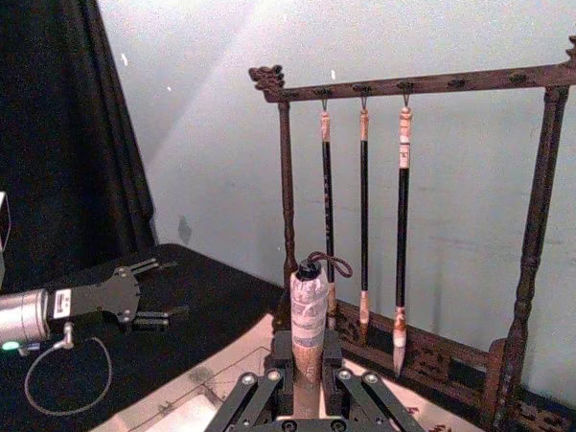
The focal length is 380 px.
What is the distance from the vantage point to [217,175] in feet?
2.502

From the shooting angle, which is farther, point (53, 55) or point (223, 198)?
point (53, 55)

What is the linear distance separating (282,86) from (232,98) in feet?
0.897

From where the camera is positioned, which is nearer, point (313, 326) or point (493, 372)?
point (313, 326)

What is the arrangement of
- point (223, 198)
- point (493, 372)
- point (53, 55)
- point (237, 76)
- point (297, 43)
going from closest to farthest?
point (493, 372), point (297, 43), point (237, 76), point (223, 198), point (53, 55)

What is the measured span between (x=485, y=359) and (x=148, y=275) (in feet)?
1.298

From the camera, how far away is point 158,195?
38.40 inches

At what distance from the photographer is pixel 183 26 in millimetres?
698

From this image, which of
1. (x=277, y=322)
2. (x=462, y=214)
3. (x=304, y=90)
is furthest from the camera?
(x=277, y=322)

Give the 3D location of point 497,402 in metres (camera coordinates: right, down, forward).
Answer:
(0.177, 0.158, 0.312)

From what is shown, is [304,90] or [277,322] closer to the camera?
[304,90]

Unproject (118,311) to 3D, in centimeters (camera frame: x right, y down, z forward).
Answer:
(-19.1, 10.8, 42.3)

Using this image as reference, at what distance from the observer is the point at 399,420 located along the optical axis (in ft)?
0.368

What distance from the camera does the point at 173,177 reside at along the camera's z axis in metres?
0.891

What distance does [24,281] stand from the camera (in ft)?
2.890

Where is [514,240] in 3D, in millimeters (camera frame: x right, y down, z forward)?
(241, 27, 398)

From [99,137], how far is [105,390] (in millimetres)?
663

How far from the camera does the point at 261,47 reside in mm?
578

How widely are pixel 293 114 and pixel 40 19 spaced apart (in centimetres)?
69.3

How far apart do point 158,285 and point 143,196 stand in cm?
32.9

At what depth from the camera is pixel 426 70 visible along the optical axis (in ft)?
1.363

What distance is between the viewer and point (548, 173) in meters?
0.264

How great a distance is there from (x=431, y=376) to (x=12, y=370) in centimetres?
57.7
